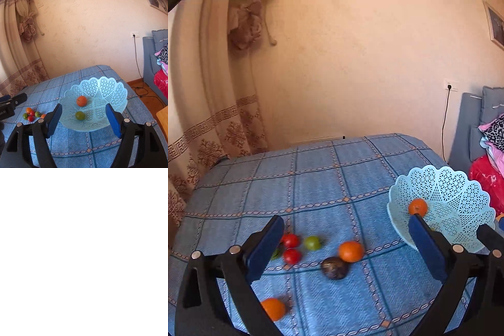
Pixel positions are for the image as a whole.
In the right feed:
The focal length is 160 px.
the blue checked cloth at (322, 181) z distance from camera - 0.39 m
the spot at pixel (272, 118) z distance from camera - 1.04 m
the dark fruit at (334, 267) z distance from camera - 0.20 m
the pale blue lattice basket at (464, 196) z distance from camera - 0.25 m
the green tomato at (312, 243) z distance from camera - 0.24 m
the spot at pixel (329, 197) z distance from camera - 0.35 m
